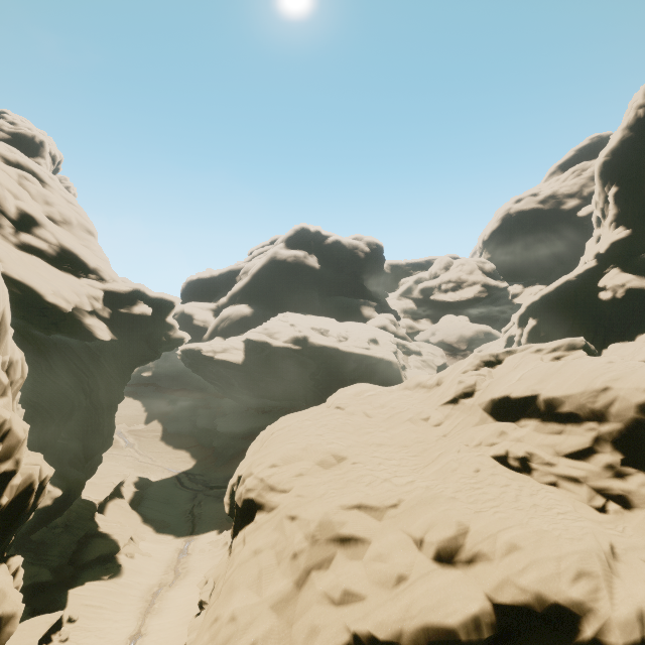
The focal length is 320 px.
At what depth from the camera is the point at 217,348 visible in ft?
151

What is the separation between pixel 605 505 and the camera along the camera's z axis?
1080cm

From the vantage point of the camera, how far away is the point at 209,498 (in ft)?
125

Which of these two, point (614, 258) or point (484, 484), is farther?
point (614, 258)

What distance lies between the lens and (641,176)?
37.5 m

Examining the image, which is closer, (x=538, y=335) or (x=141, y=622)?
(x=141, y=622)

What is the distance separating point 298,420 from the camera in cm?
1920

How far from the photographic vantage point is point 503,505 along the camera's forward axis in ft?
34.8

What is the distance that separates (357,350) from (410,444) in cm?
3241

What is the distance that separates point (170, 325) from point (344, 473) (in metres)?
27.9

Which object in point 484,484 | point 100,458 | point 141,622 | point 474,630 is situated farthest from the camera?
point 100,458

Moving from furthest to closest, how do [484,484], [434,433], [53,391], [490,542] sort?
1. [53,391]
2. [434,433]
3. [484,484]
4. [490,542]

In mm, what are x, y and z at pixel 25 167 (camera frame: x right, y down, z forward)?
(-30514, -15905, 33156)

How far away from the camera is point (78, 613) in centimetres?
1761

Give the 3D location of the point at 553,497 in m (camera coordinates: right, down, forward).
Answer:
(7.77, 5.87, 10.83)

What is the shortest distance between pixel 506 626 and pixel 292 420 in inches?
540

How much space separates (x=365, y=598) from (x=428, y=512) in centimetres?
321

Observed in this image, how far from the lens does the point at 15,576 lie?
441 inches

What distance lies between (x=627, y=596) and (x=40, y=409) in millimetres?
28518

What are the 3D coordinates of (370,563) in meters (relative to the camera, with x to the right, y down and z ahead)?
(1.47, 7.43, 9.93)

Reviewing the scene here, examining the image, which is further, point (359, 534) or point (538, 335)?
point (538, 335)

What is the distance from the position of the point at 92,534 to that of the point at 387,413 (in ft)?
80.2

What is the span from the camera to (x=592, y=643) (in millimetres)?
7344
